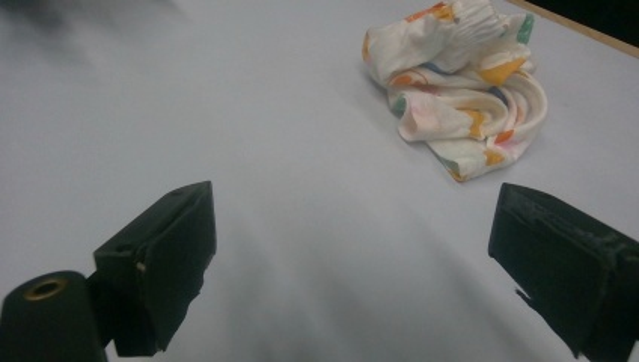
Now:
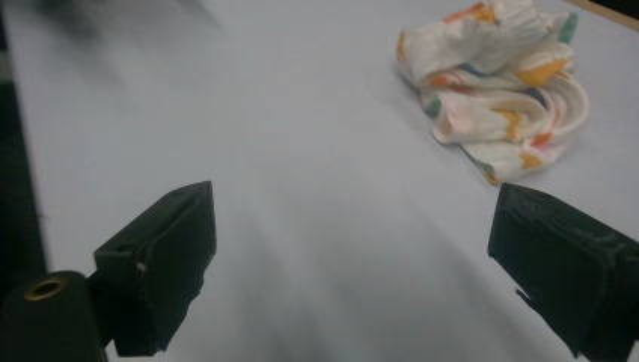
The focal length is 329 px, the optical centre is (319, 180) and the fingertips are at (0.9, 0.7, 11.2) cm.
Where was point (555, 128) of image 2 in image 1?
[517, 126]
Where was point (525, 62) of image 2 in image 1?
[486, 61]
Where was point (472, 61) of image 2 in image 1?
[435, 59]
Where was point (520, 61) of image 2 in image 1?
[481, 60]
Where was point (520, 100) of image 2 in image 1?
[483, 98]
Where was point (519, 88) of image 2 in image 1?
[481, 87]
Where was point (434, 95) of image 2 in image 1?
[400, 94]
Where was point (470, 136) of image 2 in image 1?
[435, 134]
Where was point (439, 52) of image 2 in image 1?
[402, 50]
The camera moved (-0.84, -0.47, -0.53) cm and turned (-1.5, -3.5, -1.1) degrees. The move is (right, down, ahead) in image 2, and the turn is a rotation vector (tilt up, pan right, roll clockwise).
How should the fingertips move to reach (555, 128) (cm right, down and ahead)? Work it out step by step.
Match in image 1: (517, 126)
Lens distortion: small
Without the rotation = (517, 126) rotated by (1.5, 3.5, 1.1) degrees = (548, 119)
Disparity in y = 119 − 128 = -9 px, too small to triangulate
Depth by eye ≈ 20.3 cm
Right of the camera ≈ 14.8 cm
Down from the camera ≈ -3.2 cm
Offset = (right, down, depth) − fingertips = (14.8, -3.2, 20.3) − (0.9, 0.7, 11.2) = (13.9, -3.9, 9.1) cm
Is that point where the fingertips would close? no
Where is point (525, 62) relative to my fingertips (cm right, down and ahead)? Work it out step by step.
Match in image 1: (486, 61)
Lens distortion: small
Without the rotation = (486, 61) rotated by (1.5, 3.5, 1.1) degrees = (516, 50)
Disparity in y = 50 − 62 = -12 px
Pixels from centre = 50 − 180 = -130 px
Depth = (focal length × move down − pixels from centre × move ahead) / disparity = (329 × (-0.47) − (-130) × (-0.53)) / (-12) = (-154.63 − 68.9) / (-12) = -223.53 / (-12) = 18.6 cm
Right of the camera ≈ 11.8 cm
Down from the camera ≈ -6.8 cm
Offset = (right, down, depth) − fingertips = (11.8, -6.8, 18.6) − (0.9, 0.7, 11.2) = (10.9, -7.5, 7.4) cm
Is that point where the fingertips would close? no
